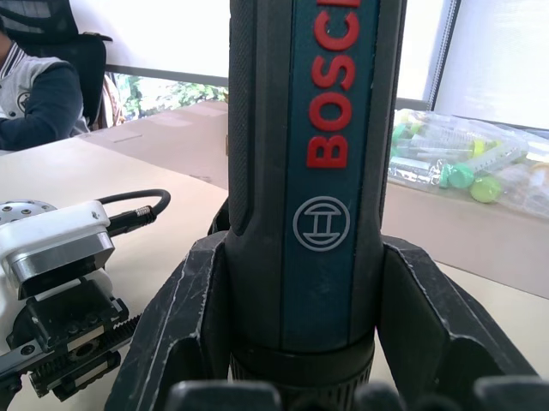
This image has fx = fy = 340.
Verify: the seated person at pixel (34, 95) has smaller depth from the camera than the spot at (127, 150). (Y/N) N
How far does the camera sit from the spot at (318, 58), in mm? About 58 millimetres.
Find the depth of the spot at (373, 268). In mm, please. That's 74 millimetres.
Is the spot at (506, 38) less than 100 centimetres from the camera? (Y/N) Y
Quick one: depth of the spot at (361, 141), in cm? The camera is 6.3 centimetres from the spot at (361, 141).
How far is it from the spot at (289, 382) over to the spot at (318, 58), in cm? They're about 6.9 centimetres apart.
